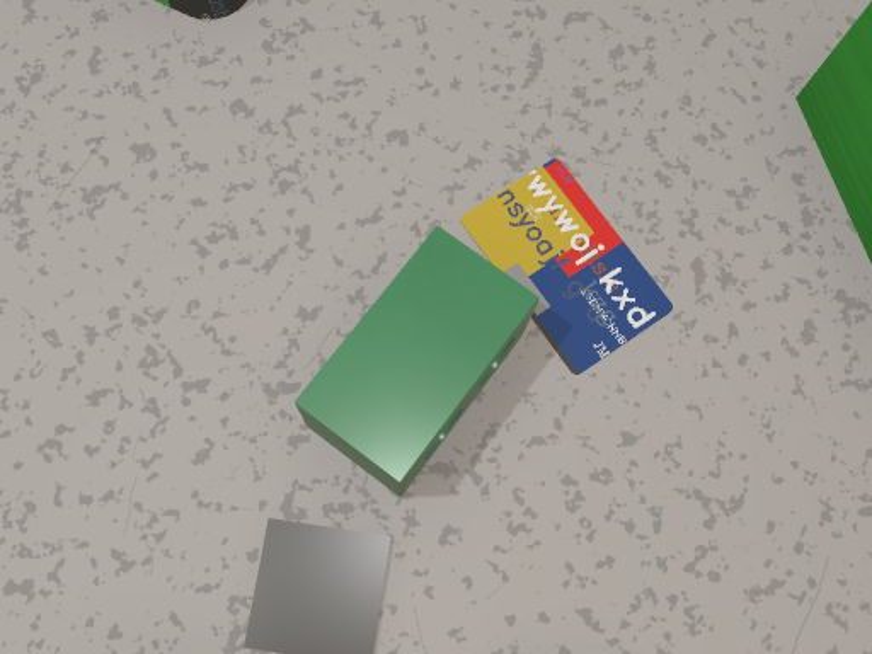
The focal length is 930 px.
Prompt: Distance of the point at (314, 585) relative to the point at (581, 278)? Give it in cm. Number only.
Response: 17

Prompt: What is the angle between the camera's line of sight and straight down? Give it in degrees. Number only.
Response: 16

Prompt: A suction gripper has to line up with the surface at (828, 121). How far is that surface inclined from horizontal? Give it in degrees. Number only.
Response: 90

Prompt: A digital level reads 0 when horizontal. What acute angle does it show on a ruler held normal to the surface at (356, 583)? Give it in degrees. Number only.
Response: 90

